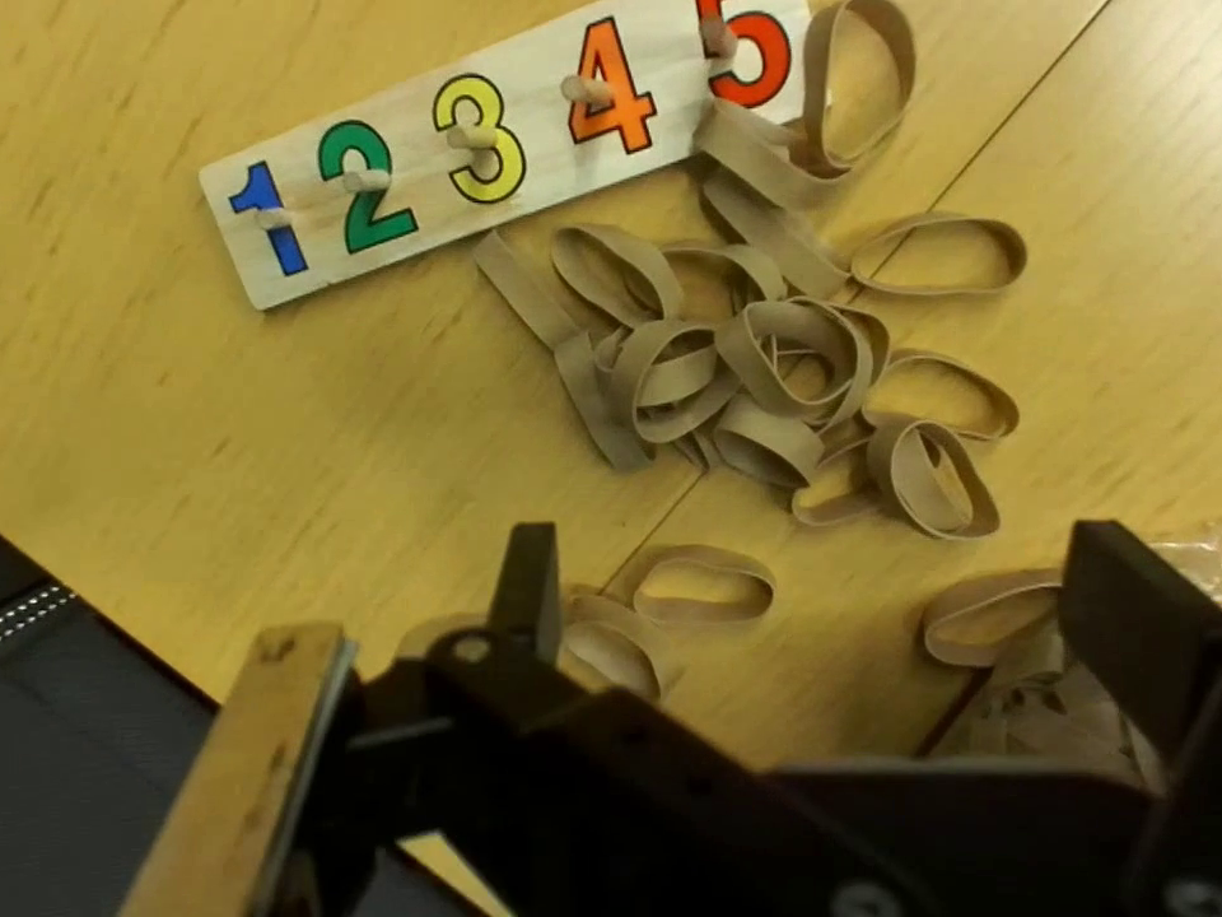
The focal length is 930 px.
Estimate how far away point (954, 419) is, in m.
0.32
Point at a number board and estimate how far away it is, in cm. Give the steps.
Location: (415, 178)
Edge pixels: (486, 49), (544, 206)
Span in the image = sqrt((544 - 486)**2 + (206 - 49)**2) = 167 px
Real span ~ 5.2 cm
Distance = focal length * real span / span in the image = 930 * 5.2 / 167 = 29.0 cm
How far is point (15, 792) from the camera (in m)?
0.39
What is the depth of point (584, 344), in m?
0.33
